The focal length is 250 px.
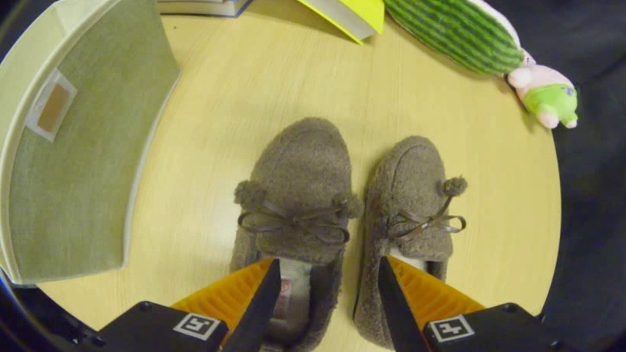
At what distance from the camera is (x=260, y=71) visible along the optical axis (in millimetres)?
264

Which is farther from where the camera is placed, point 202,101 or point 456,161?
point 456,161

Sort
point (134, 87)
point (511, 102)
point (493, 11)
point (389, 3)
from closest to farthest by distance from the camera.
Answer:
1. point (134, 87)
2. point (493, 11)
3. point (389, 3)
4. point (511, 102)

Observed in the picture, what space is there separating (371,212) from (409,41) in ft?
1.09

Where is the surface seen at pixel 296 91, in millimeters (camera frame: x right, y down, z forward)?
(-20, -110, 266)

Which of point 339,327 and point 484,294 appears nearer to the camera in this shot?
point 339,327

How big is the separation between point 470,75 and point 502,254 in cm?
34.8

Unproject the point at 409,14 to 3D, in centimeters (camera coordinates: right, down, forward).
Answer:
(14.6, -28.7, 28.3)

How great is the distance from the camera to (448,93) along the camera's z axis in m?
0.31

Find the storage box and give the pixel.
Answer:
[78,137]

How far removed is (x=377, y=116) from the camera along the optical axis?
0.28 meters

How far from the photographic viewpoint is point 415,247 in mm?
163

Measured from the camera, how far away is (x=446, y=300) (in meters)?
0.09

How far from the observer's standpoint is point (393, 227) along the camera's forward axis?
0.17m

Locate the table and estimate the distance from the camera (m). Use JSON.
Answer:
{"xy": [263, 82], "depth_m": 0.261}

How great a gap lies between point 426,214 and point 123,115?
0.27 meters

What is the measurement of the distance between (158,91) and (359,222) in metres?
0.26

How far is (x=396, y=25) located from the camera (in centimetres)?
33.3

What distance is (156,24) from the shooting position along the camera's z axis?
14.2 centimetres
